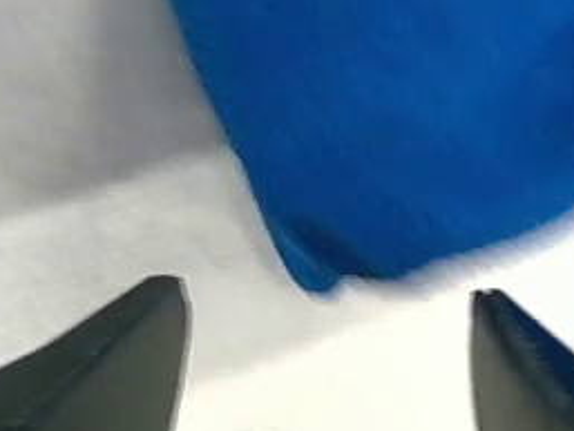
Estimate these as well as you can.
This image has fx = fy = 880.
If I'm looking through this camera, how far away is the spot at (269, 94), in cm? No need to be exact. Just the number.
18
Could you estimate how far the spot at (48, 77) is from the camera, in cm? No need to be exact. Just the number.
16
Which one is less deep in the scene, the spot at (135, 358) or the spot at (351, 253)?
spot at (135, 358)
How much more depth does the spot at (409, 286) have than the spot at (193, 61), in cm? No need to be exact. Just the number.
5
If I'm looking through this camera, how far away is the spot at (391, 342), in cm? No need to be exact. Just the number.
23
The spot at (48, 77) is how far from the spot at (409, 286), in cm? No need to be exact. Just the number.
11
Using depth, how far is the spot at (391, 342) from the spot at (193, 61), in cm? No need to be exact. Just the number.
10
